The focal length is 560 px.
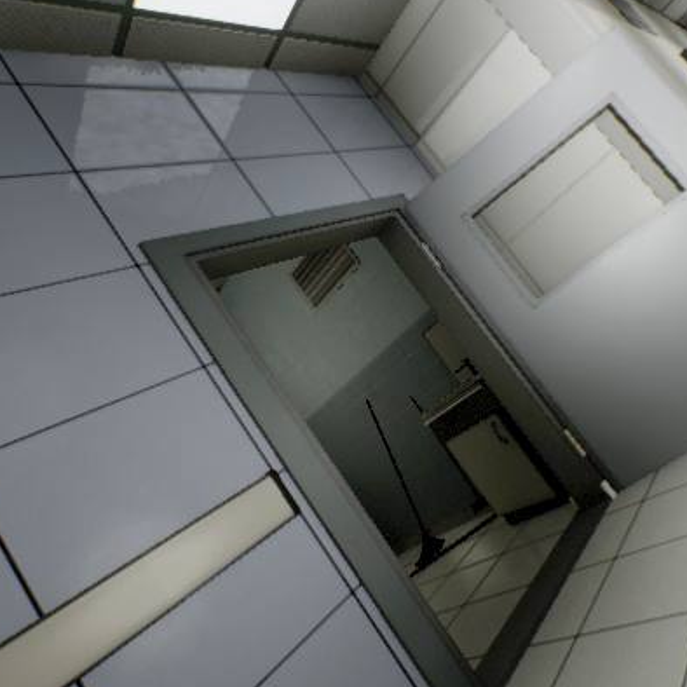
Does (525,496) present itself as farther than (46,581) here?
Yes

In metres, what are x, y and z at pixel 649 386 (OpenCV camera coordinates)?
(1.63, 0.23, 2.92)

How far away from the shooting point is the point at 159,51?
2929 mm

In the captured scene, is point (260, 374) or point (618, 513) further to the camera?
point (618, 513)

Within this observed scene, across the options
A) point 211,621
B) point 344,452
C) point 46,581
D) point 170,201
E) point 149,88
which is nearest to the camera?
point 46,581

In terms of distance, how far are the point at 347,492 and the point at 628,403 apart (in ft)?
5.69

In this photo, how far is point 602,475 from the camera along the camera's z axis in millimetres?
3106

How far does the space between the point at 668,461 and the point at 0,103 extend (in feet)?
11.6

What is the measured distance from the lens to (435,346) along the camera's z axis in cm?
445

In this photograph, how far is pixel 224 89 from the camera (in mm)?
3170

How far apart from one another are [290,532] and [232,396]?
1.78 feet

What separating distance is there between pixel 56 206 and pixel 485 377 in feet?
7.86

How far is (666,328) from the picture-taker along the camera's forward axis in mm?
2872

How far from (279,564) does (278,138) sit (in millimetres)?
2326

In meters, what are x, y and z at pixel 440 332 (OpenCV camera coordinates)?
(0.77, -0.09, 4.38)

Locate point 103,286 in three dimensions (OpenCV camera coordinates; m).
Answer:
(-0.88, -0.21, 2.09)

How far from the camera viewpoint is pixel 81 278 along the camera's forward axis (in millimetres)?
2061

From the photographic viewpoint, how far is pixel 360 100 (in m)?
4.01

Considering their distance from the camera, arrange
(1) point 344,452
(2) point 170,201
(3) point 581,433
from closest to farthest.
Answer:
1. (2) point 170,201
2. (3) point 581,433
3. (1) point 344,452

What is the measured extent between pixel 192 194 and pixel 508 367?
1.95 m

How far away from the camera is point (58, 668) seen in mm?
1392

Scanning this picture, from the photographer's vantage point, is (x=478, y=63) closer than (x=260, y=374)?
No

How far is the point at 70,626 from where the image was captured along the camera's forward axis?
4.76ft
